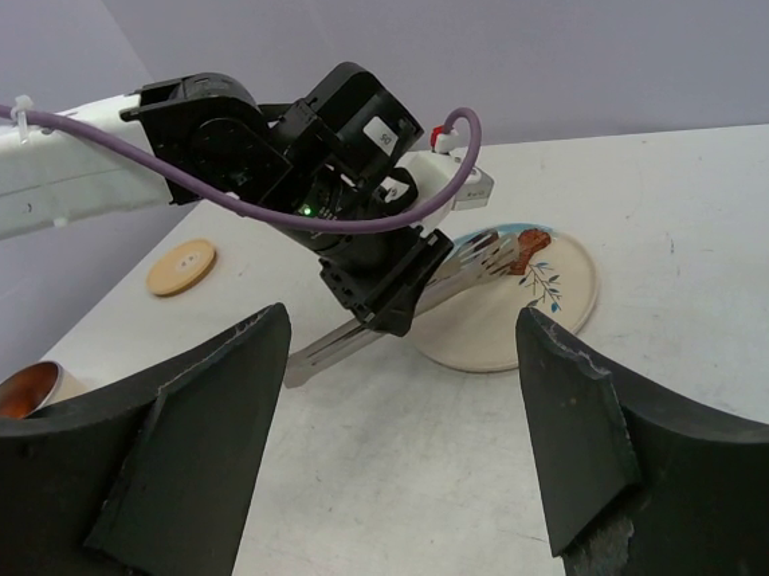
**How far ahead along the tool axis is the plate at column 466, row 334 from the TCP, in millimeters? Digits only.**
194

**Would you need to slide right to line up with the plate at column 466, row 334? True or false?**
true

